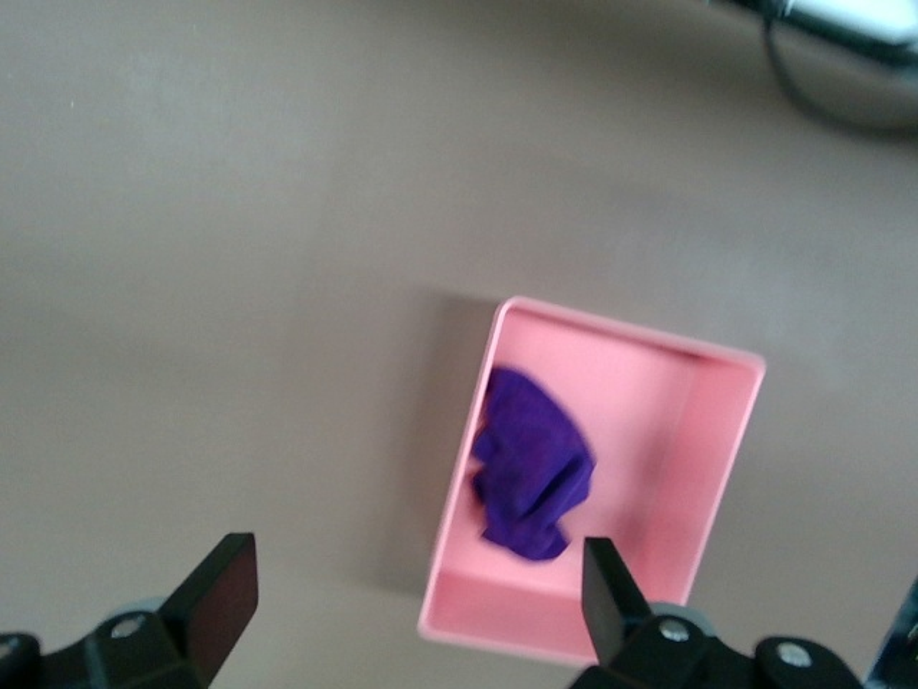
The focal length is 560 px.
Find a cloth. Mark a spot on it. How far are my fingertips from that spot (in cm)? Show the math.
Where the fingertips would meet: pixel (425, 549), depth ≈ 16.4 cm
Cloth: pixel (534, 455), depth ≈ 52.4 cm
Ahead = object depth − fingertip depth = 52.4 − 16.4 = 36.0 cm
Right of the fingertips ≈ 7.8 cm
Down from the fingertips ≈ 4.3 cm
Distance = √(ahead² + right² + down²) = √(36.0² + 7.8² + 4.3²) = 37.1 cm
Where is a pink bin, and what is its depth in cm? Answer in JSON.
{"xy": [657, 402], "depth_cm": 59.1}
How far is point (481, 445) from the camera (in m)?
0.575
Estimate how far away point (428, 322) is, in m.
0.564
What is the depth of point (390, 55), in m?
0.520
